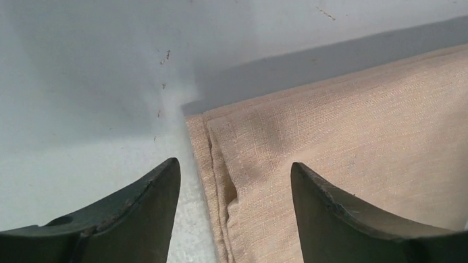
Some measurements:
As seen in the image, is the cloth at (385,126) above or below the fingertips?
above

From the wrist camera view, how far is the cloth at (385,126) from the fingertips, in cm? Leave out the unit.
13

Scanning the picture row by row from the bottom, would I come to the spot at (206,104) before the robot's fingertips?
no

